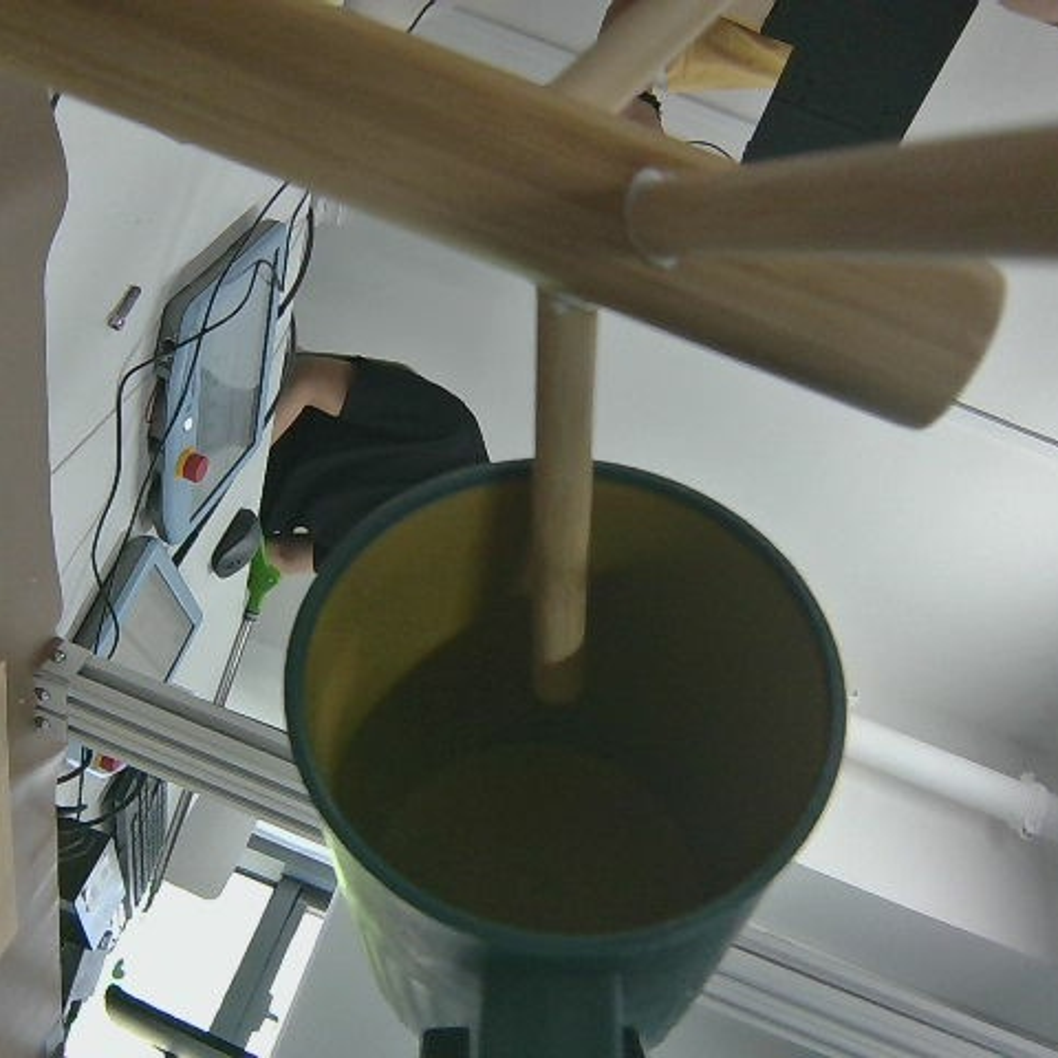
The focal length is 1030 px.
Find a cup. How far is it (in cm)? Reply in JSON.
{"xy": [556, 869], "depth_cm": 19.6}
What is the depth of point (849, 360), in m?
0.134
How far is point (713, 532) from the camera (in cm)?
16.5
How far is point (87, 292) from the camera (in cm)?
74.9
